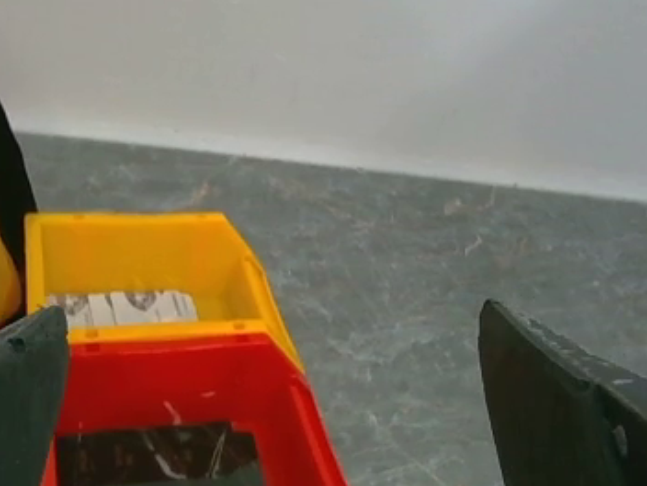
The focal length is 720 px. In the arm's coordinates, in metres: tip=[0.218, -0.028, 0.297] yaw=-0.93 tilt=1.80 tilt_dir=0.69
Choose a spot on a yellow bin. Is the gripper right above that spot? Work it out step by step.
Yellow bin: pixel (144, 249)
Where the gripper would land: below the picture
Offset right in the picture ≈ -0.044 m
Offset up in the picture ≈ 0.305 m
Picture right, in the arm's axes = (cos(yaw), sin(yaw)) = (cos(-0.93), sin(-0.93)) = (0.598, -0.802)
Picture up, in the arm's axes = (-sin(yaw), cos(yaw)) = (0.802, 0.598)
Move = offset right * picture right + offset up * picture up = -0.044 * (0.598, -0.802) + 0.305 * (0.802, 0.598) = (0.218, 0.218) m
Target = tip + move = (0.218, -0.028) + (0.218, 0.218) = (0.436, 0.190) m
Length of the move = sqrt(0.218^2 + 0.218^2) = 0.308 m
Lined up (within 0.02 m)? 0.308 >= 0.02, so no
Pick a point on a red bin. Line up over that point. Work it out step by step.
Red bin: pixel (170, 380)
Where the gripper would land: below the picture
Offset right in the picture ≈ -0.012 m
Offset up in the picture ≈ 0.191 m
Picture right, in the arm's axes = (cos(yaw), sin(yaw)) = (cos(-0.93), sin(-0.93)) = (0.598, -0.802)
Picture up, in the arm's axes = (-sin(yaw), cos(yaw)) = (0.802, 0.598)
Move = offset right * picture right + offset up * picture up = -0.012 * (0.598, -0.802) + 0.191 * (0.802, 0.598) = (0.146, 0.124) m
Target = tip + move = (0.218, -0.028) + (0.146, 0.124) = (0.364, 0.096) m
Length of the move = sqrt(0.146^2 + 0.124^2) = 0.192 m
Lined up to begin with (within 0.02 m)? 0.192 >= 0.02, so no
